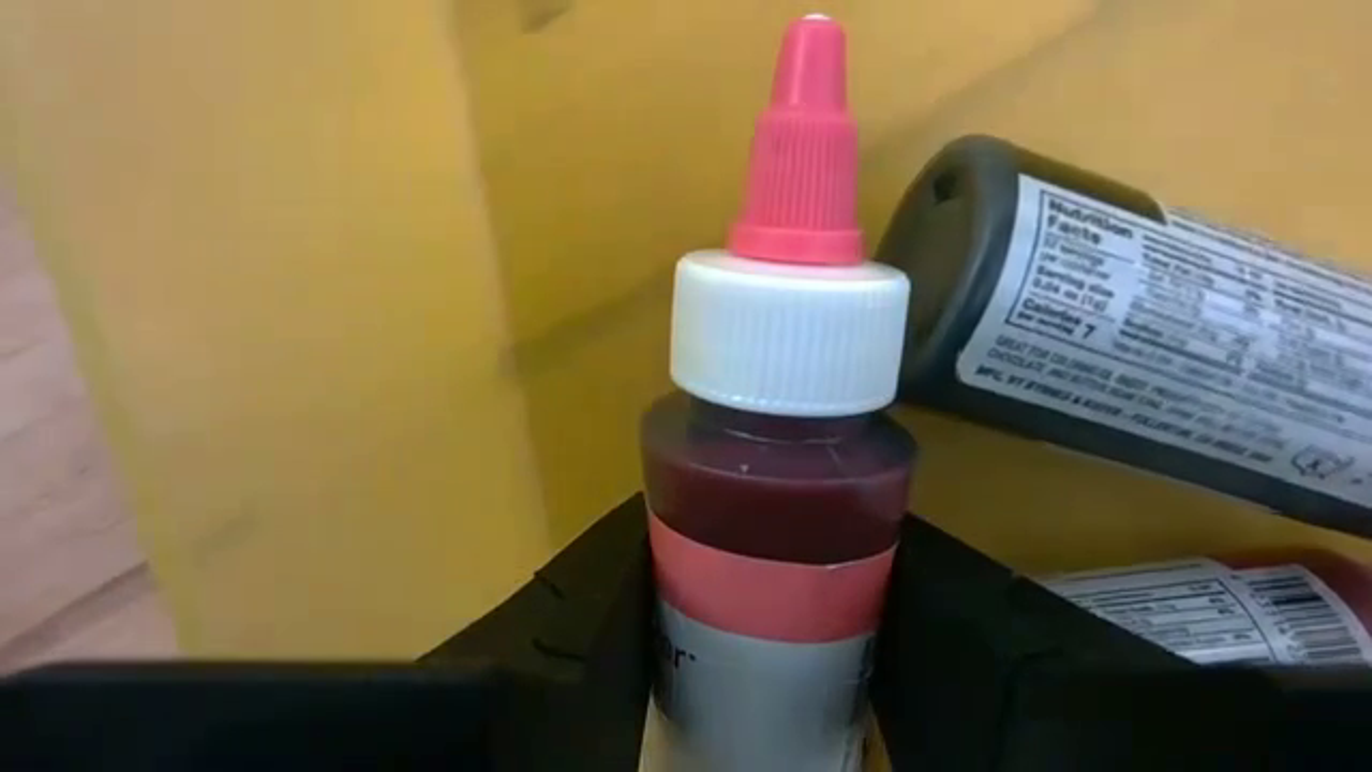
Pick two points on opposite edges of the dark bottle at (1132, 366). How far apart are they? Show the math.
Actual size ≈ 3.1 cm
Edges: (1105, 458), (1178, 212)
Size in pixels = sqrt((1178 - 1105)^2 + (458 - 212)^2) = 257 px
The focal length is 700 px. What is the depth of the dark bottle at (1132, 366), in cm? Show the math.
Depth = focal length * actual size / size in pixels = 700 * 3.1 / 257 = 8.4 cm
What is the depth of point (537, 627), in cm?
6.3
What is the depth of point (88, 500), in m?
0.117
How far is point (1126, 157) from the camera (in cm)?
10.8
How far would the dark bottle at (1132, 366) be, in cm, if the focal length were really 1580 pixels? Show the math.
Depth = focal length * actual size / size in pixels = 1580 * 3.1 / 257 = 19.1 cm
